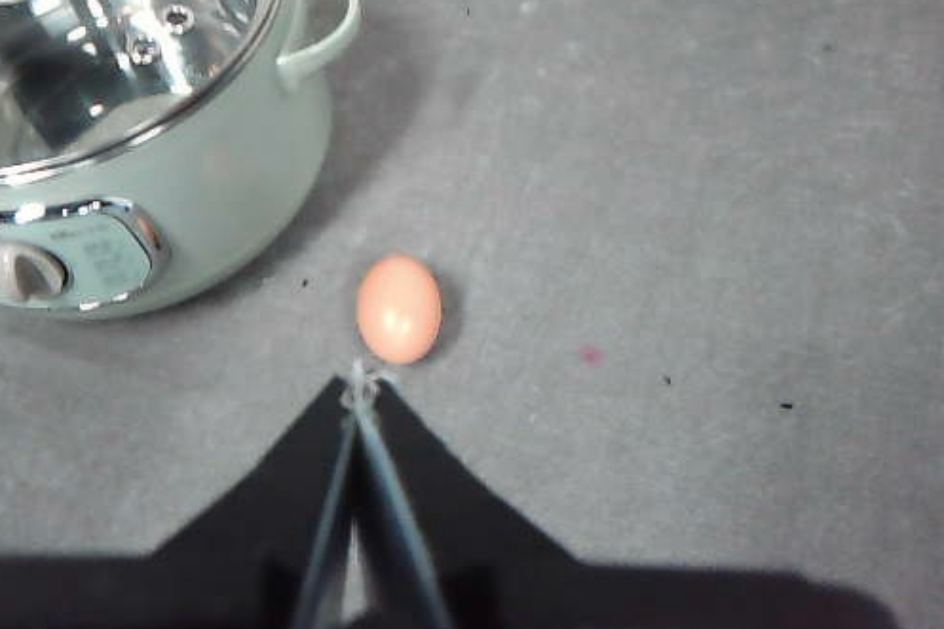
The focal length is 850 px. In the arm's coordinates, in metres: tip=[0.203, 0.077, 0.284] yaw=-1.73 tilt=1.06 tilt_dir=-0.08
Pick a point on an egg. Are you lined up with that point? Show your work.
Egg: at (401, 310)
Where the gripper would land if lowered vertically: below the image
Gap right in the image ≈ -0.011 m
Gap up in the image ≈ 0.166 m
Image right, in the arm's axes = (cos(yaw), sin(yaw)) = (cos(-1.73), sin(-1.73)) = (-0.159, -0.987)
Image up, in the arm's axes = (-sin(yaw), cos(yaw)) = (0.987, -0.159)
Move = gap right × image right + gap up × image up = -0.011 × (-0.159, -0.987) + 0.166 × (0.987, -0.159) = (0.166, -0.016) m
New position = tip + move = (0.203, 0.077) + (0.166, -0.016) = (0.369, 0.061) m
Distance to move = √(0.166² + (-0.016)²) = 0.167 m
Lined up (within 0.02 m)? 0.167 ≥ 0.02, so no
